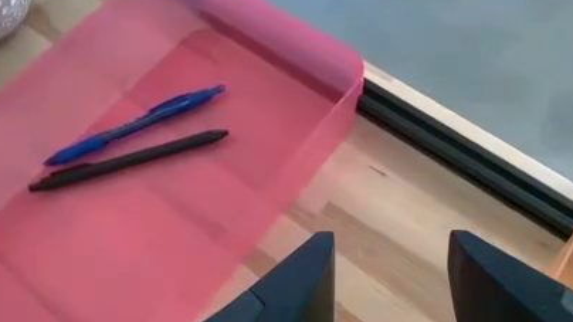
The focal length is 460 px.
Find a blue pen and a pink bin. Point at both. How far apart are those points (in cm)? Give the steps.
Blue pen: at (139, 122), depth ≈ 34.6 cm
Pink bin: at (304, 50), depth ≈ 34.0 cm
Gap in the image plane ≈ 13.5 cm
Depth gap = 34.6 - 34.0 = 0.6 cm
Distance = √(gap in the image plane² + depth gap²) = √(13.5² + 0.6²) = 13.5 cm
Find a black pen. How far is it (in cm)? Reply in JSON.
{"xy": [125, 161], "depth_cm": 33.4}
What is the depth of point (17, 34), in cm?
39.0
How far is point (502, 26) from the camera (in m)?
1.488
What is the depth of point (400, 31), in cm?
147.9
